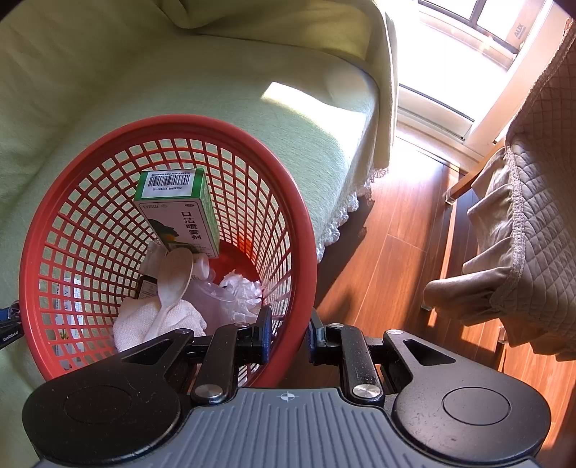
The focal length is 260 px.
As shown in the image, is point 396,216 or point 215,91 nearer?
point 215,91

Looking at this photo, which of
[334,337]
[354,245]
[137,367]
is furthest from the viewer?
[354,245]

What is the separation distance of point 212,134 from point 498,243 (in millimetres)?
519

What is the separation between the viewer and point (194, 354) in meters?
0.09

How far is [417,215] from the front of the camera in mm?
866

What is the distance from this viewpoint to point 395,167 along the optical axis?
0.92m

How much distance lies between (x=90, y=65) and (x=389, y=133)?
0.62 m

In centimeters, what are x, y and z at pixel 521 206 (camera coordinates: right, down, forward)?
(44.5, -8.2, 39.3)

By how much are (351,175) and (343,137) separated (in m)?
0.09

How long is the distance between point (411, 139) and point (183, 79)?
0.90 meters

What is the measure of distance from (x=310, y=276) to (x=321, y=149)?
0.31 m

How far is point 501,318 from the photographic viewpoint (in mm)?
493

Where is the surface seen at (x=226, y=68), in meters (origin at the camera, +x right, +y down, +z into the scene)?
(-0.112, -0.316, 0.402)

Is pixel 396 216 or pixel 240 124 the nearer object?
pixel 240 124

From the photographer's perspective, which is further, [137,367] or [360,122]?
[360,122]

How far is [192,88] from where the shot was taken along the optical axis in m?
0.38

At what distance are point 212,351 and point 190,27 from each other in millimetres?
619

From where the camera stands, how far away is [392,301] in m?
0.79

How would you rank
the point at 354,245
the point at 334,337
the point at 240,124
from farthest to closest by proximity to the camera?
the point at 354,245 → the point at 240,124 → the point at 334,337

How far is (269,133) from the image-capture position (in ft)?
1.21

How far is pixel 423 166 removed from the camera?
3.045 feet

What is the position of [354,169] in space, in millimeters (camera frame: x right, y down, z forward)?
(120, -150, 501)

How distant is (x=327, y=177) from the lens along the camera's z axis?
0.38 metres
